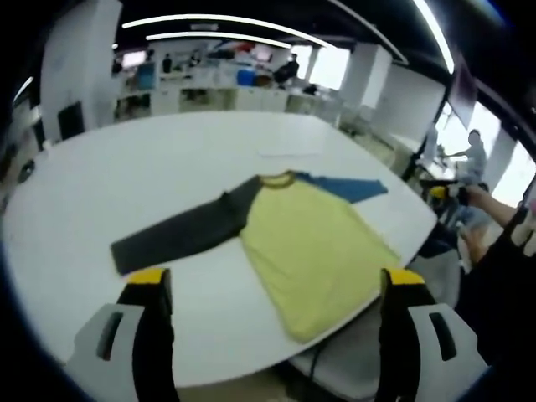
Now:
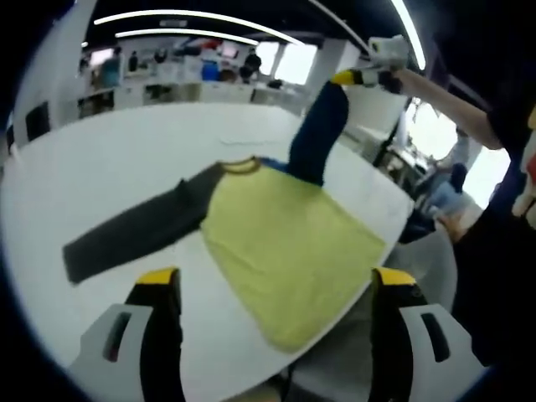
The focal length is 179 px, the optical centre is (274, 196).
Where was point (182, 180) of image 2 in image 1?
[224, 192]
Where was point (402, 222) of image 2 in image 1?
[423, 236]
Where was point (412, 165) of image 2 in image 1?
[439, 179]
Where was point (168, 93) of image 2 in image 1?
[204, 96]
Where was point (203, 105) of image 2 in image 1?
[240, 113]
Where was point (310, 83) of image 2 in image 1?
[344, 88]
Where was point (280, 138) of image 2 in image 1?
[315, 151]
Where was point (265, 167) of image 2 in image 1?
[300, 181]
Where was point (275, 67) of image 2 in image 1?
[309, 71]
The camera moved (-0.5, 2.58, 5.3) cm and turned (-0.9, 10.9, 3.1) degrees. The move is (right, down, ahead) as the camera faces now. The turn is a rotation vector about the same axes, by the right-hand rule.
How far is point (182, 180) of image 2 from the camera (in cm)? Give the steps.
Match in image 1: (224, 192)
Lens distortion: too large to triangulate
Depth by eye ≈ 35.0 cm
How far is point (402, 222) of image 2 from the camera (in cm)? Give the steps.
Match in image 1: (423, 236)
Lens distortion: too large to triangulate
Depth by eye ≈ 51.6 cm
